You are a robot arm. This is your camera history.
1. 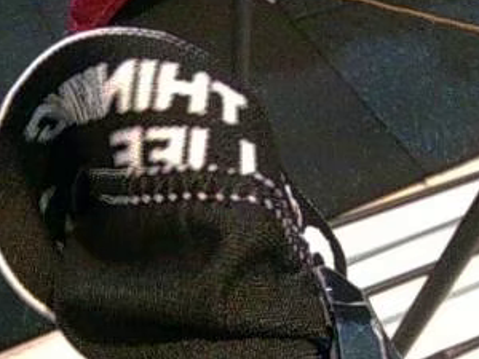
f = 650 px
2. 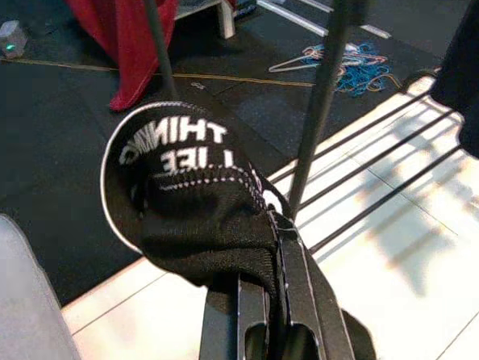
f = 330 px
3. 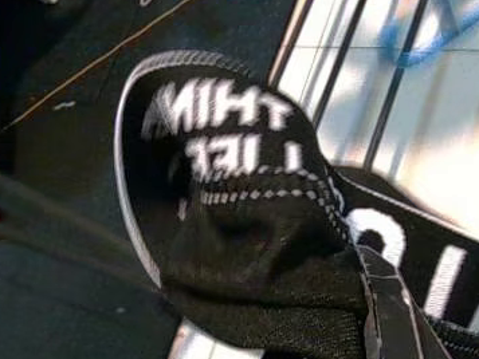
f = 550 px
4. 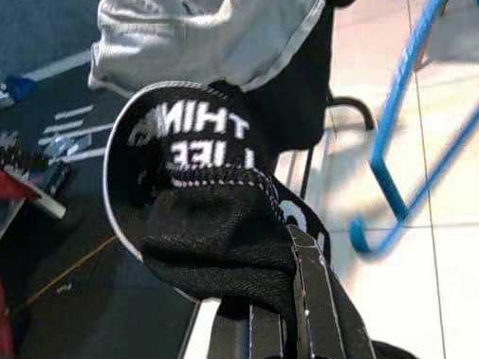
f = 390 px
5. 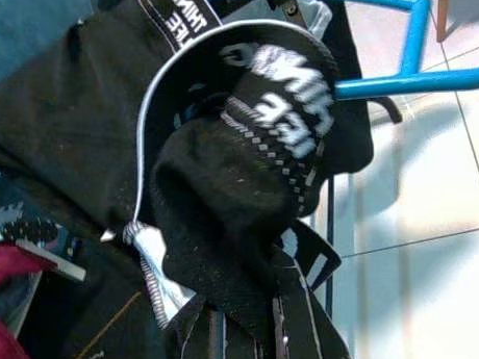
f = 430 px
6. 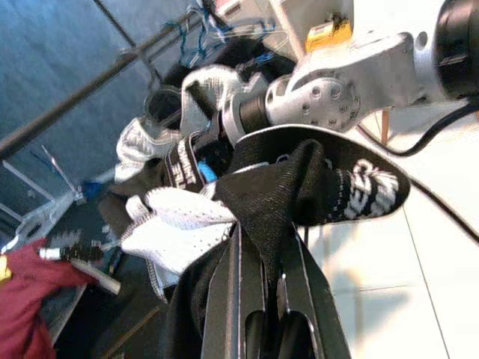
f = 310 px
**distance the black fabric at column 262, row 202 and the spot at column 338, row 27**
Estimated: 143.9 centimetres.

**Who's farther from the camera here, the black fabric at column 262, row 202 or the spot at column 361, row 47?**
It would be the spot at column 361, row 47.

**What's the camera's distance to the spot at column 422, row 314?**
Estimated at 81.5 centimetres.

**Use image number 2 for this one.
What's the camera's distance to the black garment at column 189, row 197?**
The camera is 8.1 centimetres from the black garment at column 189, row 197.

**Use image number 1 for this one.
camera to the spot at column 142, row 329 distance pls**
Estimated at 8.0 centimetres.

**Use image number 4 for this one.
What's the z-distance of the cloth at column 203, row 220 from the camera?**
8.9 centimetres or so.

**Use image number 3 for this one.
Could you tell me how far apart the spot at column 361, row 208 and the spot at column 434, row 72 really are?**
I'd say 92.0 centimetres.

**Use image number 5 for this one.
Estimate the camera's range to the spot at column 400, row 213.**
Maybe 104.3 centimetres.

